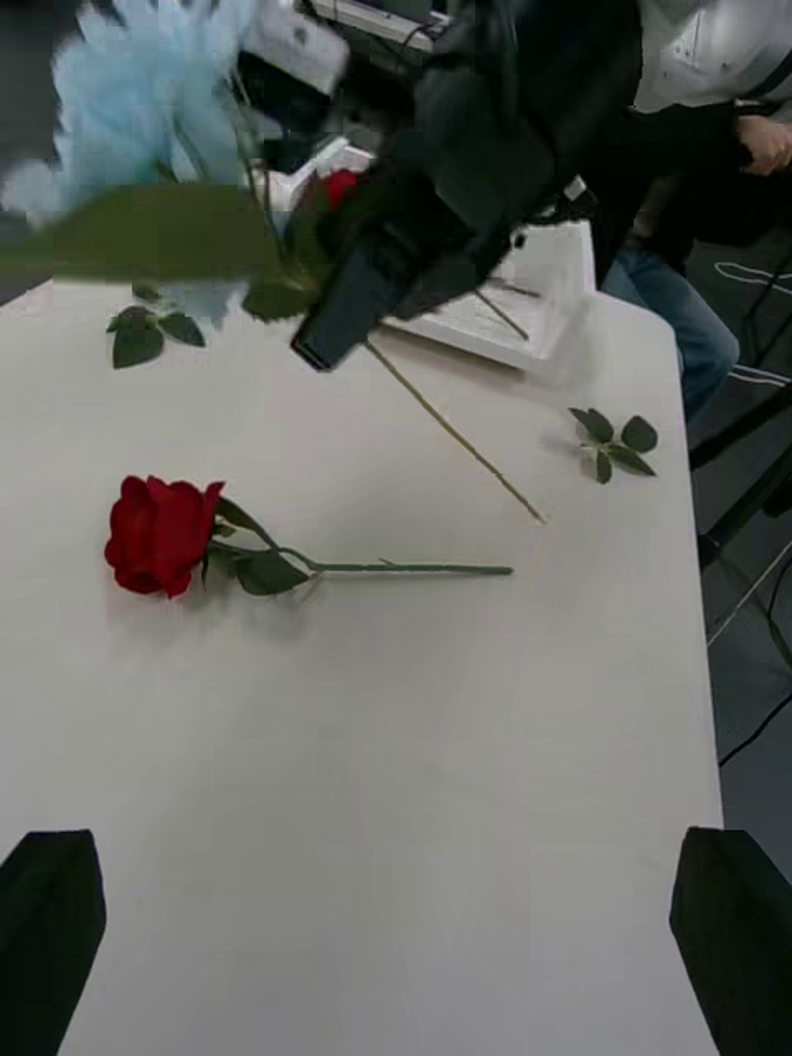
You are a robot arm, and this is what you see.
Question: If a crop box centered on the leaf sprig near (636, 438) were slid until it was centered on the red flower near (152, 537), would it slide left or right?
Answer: left

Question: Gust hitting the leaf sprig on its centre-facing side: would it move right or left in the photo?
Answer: right

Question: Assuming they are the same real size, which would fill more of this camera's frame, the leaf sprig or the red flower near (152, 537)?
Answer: the red flower

